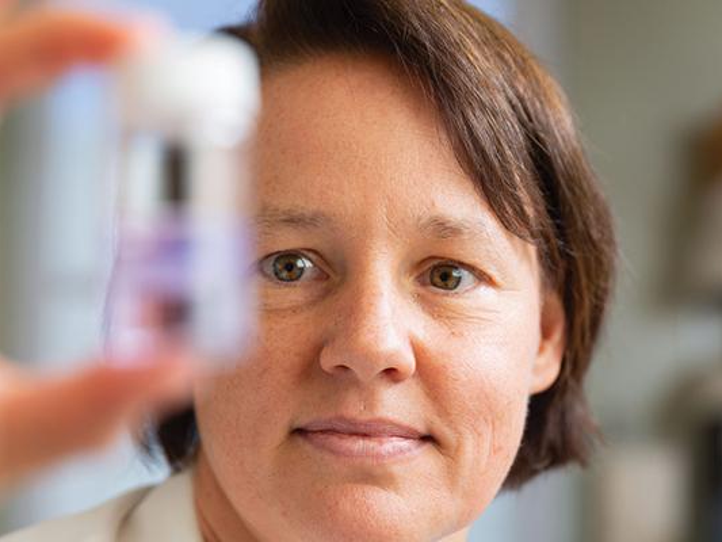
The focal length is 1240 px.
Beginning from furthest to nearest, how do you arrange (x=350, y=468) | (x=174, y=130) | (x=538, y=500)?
(x=538, y=500), (x=350, y=468), (x=174, y=130)

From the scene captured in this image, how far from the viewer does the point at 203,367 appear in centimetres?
57

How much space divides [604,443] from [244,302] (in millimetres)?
1057

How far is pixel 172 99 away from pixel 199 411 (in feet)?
2.10

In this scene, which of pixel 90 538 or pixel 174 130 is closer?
pixel 174 130

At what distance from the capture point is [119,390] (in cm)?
54

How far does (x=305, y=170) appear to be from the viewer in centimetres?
106

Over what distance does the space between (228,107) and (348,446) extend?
0.52 meters

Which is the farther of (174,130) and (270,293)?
(270,293)

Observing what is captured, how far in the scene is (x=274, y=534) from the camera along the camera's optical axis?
109cm

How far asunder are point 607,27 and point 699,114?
0.40 meters

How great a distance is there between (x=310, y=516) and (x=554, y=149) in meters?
0.45

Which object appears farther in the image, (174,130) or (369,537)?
(369,537)

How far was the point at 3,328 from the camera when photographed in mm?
3328

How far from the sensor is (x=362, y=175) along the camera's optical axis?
3.44 ft

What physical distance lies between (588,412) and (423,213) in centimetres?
57

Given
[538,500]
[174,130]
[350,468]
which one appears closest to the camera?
[174,130]

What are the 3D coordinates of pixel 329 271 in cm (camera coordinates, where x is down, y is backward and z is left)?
(0, -105, 3)

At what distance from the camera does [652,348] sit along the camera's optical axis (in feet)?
12.9

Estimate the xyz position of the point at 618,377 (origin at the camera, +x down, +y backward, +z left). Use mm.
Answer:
(332, -3924, -801)

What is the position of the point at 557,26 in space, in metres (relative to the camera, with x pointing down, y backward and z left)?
(-0.77, -3.94, -0.62)

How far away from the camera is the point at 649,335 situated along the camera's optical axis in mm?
3941

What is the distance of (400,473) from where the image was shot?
3.43 feet
